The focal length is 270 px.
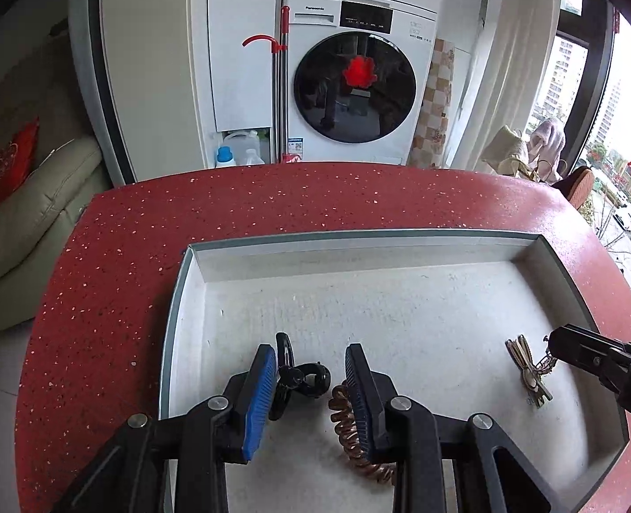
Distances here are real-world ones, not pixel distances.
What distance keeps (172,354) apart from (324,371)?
0.07 metres

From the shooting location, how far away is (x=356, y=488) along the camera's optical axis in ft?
0.30

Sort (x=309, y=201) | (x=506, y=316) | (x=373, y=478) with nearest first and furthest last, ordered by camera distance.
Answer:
(x=373, y=478) < (x=506, y=316) < (x=309, y=201)

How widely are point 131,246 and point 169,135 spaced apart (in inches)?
25.92

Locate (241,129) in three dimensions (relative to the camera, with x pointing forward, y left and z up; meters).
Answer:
(1.015, 0.302, 0.534)

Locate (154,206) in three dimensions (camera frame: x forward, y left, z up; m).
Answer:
(0.235, 0.160, 0.054)

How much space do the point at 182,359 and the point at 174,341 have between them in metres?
0.01

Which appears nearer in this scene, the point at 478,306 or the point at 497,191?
the point at 478,306

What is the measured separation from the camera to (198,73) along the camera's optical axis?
2.032 ft

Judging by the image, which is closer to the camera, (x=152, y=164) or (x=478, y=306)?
(x=478, y=306)

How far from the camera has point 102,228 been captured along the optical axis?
0.21m

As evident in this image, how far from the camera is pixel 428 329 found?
0.16 metres

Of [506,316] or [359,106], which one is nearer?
[506,316]

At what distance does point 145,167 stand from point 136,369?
2.720 feet

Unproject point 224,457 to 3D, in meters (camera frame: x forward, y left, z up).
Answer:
(0.056, 0.025, -0.054)

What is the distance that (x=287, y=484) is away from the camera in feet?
0.31

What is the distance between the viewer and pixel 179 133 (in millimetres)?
682

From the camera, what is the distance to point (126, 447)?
0.05 m

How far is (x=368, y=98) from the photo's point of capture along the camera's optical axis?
3.131 ft

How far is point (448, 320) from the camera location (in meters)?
0.16

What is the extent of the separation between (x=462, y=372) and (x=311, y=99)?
1050 mm

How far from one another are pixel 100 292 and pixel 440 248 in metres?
0.26

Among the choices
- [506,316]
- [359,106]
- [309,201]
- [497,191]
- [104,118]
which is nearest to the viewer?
[506,316]
